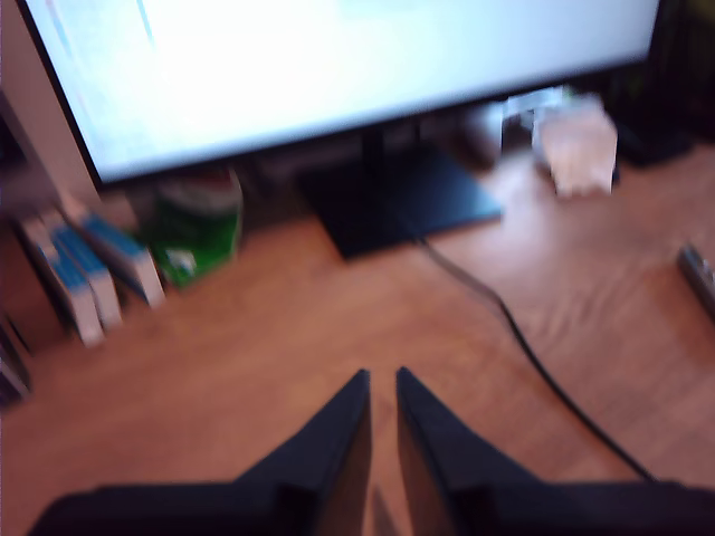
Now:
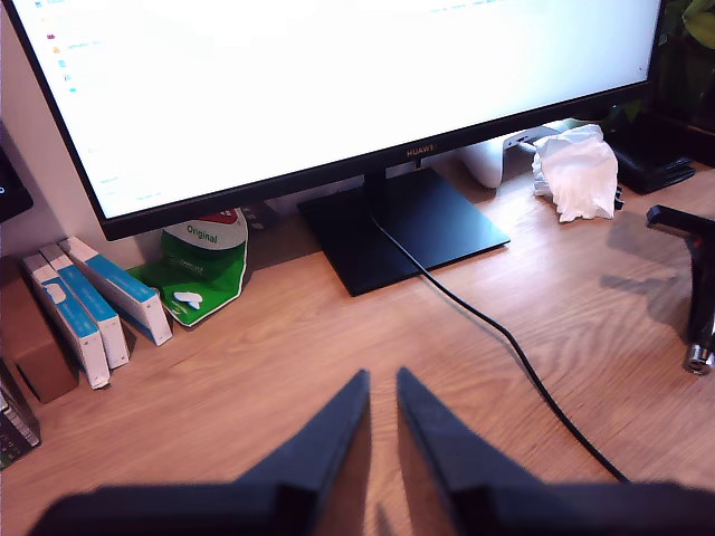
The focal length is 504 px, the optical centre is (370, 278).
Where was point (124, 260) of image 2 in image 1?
[119, 223]
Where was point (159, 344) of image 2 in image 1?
[150, 301]
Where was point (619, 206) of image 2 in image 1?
[617, 182]
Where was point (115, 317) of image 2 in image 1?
[108, 277]
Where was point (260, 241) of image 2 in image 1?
[254, 204]
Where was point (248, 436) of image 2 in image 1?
[238, 390]
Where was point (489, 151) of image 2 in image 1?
[488, 123]
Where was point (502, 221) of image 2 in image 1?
[499, 192]
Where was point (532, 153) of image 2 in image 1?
[531, 128]
